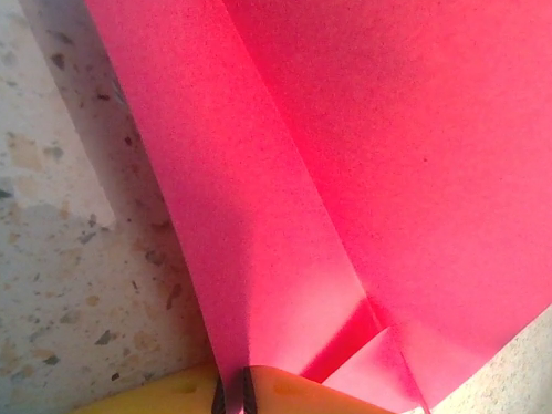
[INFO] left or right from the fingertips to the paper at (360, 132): Right.
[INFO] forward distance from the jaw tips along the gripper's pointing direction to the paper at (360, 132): 8 millimetres.
